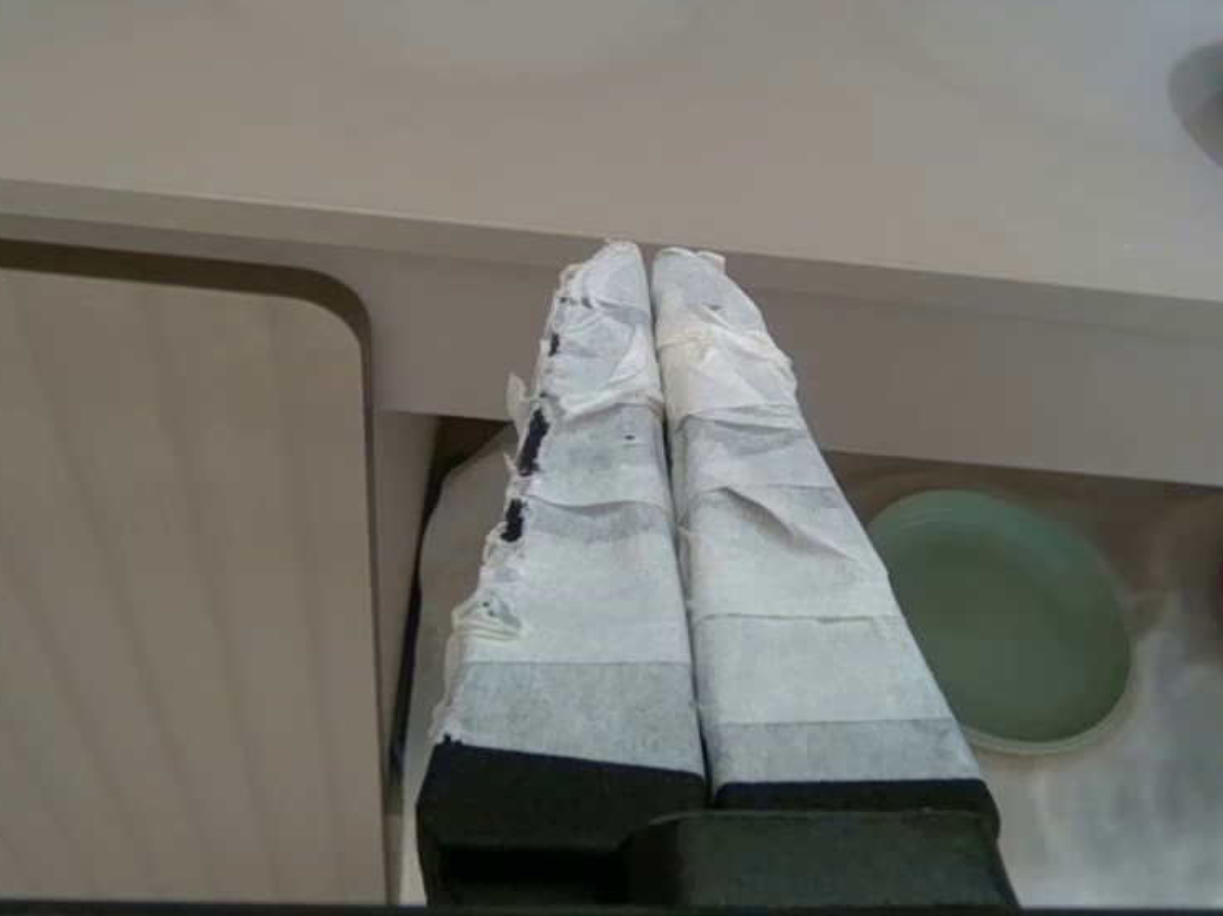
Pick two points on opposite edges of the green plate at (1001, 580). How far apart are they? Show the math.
Physical size ≈ 19.4 cm
Endpoints: (956, 490), (1082, 743)
Apparent size = √((1082 − 956)² + (743 − 490)²) = 283 px
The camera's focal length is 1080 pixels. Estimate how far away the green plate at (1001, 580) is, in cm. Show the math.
Distance from the camera = focal length × physical size / apparent size = 1080 × 19.4 / 283 = 74.0 cm
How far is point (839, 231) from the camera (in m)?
0.369
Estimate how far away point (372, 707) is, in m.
0.556
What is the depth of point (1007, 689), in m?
0.734
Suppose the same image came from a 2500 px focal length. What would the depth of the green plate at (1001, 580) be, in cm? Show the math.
Distance from the camera = focal length × physical size / apparent size = 2500 × 19.4 / 283 = 171.4 cm
